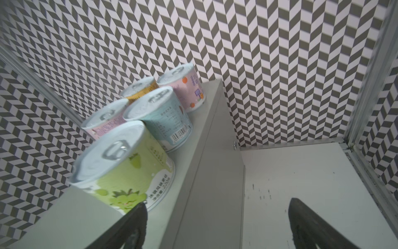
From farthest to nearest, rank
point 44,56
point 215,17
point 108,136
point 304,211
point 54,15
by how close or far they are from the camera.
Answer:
point 44,56 → point 54,15 → point 215,17 → point 108,136 → point 304,211

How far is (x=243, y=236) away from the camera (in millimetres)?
359

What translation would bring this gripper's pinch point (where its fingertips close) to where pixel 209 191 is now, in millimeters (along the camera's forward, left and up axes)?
(111, -2, -36)

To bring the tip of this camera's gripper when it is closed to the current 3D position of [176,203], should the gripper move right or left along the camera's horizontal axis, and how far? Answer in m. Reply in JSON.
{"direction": "left", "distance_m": 0.030}

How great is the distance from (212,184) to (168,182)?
9.4 cm

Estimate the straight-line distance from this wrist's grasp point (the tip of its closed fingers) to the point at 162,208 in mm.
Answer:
63

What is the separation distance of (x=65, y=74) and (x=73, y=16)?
24.4cm

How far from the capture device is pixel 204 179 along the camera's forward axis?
0.637ft

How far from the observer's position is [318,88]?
0.41 metres

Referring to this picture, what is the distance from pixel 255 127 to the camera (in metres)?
0.54

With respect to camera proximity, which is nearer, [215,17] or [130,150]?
[130,150]

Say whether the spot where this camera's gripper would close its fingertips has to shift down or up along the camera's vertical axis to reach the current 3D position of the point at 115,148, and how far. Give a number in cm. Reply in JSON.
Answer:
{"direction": "up", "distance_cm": 3.4}

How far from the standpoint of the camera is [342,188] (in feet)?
1.22

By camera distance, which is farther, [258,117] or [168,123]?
[258,117]

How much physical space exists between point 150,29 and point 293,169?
0.59 m

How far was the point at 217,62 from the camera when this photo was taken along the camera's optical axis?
0.42 m

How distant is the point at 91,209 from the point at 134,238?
0.416 feet

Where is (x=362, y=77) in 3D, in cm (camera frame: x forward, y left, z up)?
(37.5, -41.5, 13.3)

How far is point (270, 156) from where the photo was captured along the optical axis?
1.673 ft

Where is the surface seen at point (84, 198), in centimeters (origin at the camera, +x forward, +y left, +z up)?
(18.0, 16.2, -8.4)

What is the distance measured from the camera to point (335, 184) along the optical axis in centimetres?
38.2

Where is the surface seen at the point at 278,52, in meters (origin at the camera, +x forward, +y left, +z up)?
(0.375, -0.190, 0.194)

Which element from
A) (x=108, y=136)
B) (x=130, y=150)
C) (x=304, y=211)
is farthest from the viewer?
(x=108, y=136)

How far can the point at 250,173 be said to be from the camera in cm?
48.7

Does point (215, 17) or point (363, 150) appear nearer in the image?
point (215, 17)

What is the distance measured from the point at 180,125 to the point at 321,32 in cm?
40.7

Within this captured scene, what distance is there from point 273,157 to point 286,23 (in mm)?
377
